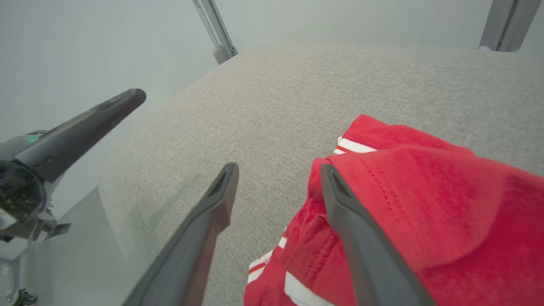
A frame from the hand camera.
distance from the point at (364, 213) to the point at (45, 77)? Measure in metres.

Approximately 0.957 metres.

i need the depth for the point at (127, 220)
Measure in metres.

Approximately 0.277 metres.

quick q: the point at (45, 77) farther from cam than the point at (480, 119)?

Yep.

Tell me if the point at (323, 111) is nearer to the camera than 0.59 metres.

Yep.

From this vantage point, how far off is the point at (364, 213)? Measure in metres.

Approximately 0.076 metres.

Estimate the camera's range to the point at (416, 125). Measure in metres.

Approximately 0.199 metres.

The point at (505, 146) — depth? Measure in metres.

Approximately 0.159 metres.

